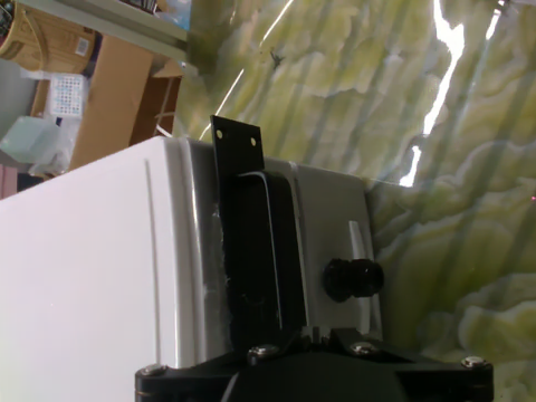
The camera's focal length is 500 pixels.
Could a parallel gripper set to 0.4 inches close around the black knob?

no

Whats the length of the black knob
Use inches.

1.5 inches

